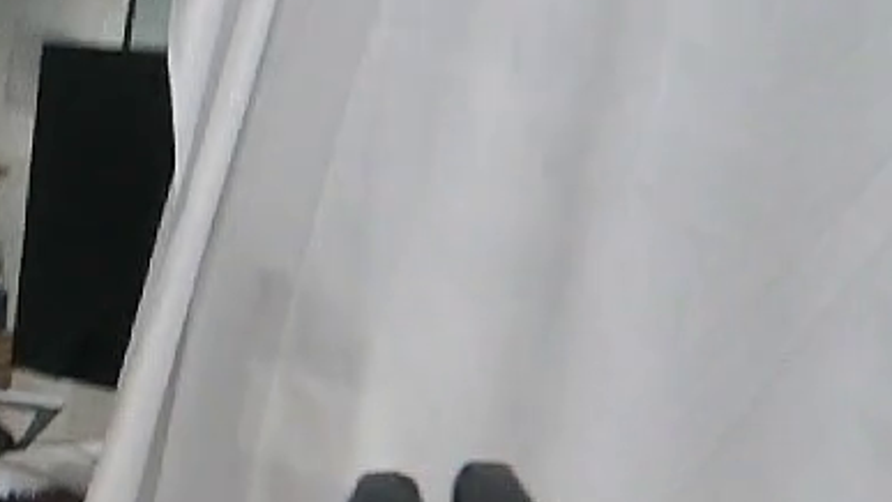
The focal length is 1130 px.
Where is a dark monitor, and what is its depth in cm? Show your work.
Pixel: (104, 111)
Endpoints: (81, 381), (114, 49)
Apparent size = sqrt((114 - 81)^2 + (381 - 49)^2) = 334 px
Physical size ≈ 56.6 cm
Distance = focal length * physical size / apparent size = 1130 * 56.6 / 334 = 191.5 cm
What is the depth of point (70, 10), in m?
4.395
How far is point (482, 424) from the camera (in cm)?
75.4
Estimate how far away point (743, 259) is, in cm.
64.9
